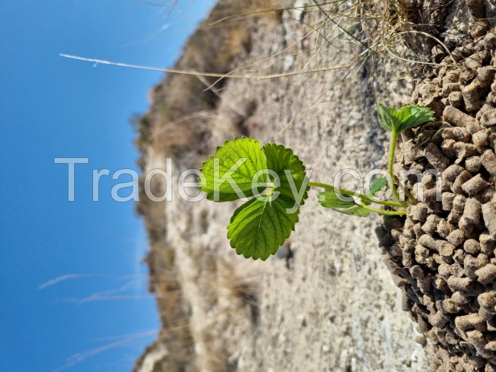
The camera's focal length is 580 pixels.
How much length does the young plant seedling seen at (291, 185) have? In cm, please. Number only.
7.0
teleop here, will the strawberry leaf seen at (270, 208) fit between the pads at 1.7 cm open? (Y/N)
N
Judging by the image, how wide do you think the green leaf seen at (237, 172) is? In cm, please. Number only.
2.1
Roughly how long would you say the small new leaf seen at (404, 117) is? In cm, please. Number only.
1.5
